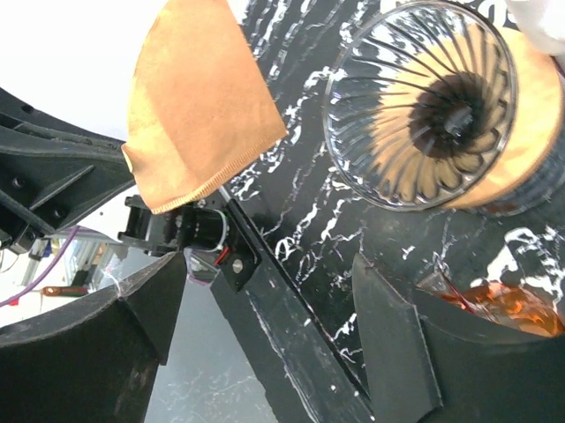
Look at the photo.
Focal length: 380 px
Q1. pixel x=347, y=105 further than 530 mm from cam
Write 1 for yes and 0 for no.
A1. 0

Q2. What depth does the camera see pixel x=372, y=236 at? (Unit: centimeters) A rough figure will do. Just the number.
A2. 40

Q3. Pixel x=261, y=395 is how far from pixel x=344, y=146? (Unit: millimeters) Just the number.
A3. 365

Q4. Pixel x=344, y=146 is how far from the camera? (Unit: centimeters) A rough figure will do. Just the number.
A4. 25

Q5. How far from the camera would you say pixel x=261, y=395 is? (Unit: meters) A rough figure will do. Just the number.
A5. 0.48

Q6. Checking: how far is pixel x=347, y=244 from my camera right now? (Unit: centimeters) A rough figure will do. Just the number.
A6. 42

